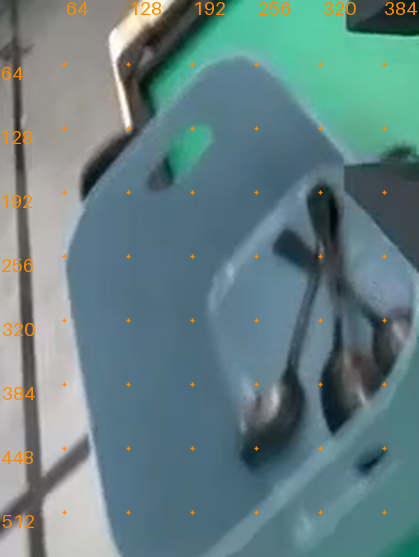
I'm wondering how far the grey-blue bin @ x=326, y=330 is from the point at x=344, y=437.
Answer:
approx. 18.0 centimeters
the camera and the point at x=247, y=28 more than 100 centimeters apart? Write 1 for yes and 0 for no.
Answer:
0
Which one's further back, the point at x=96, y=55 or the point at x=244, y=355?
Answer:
the point at x=96, y=55
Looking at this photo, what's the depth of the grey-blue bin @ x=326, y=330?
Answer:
approx. 45.2 centimeters
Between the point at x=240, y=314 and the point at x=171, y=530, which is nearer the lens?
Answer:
the point at x=171, y=530
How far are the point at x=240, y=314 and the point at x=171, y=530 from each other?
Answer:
approx. 18.5 centimeters
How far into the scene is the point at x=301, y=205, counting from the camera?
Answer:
approx. 50.9 centimeters
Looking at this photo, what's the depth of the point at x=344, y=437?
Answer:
approx. 27.5 centimeters
